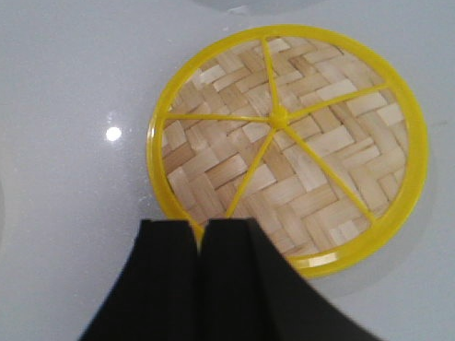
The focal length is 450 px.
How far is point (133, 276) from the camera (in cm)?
8.8
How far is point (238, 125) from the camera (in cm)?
35.9
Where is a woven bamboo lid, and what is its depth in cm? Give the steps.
Position in the image: (285, 127)
Endpoints: (161, 96), (420, 190)
Size in pixels = sqrt((420 - 161)^2 + (190 - 96)^2) = 276 px
Actual size ≈ 21.8 cm
Depth = focal length * actual size / size in pixels = 450 * 21.8 / 276 = 35.5 cm
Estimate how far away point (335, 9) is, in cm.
44.2
